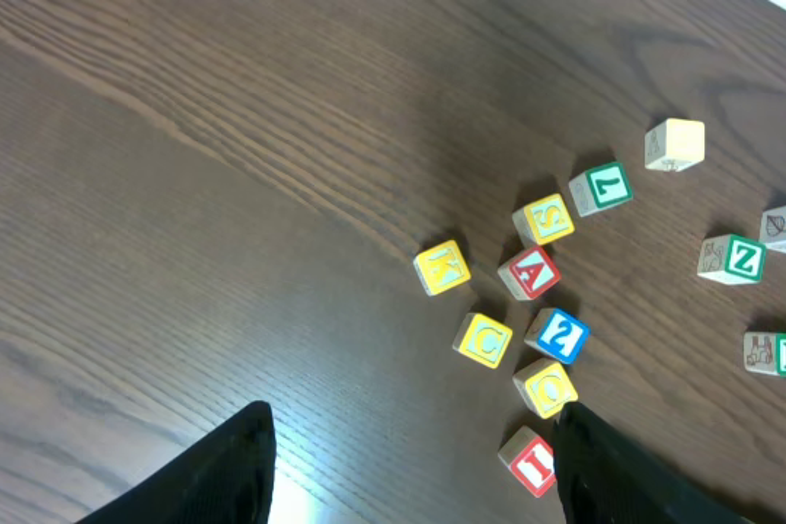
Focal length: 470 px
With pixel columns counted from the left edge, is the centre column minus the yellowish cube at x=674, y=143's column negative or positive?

negative

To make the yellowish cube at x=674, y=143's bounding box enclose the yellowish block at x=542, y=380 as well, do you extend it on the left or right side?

left

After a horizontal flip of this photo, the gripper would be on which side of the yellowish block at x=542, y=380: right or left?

right

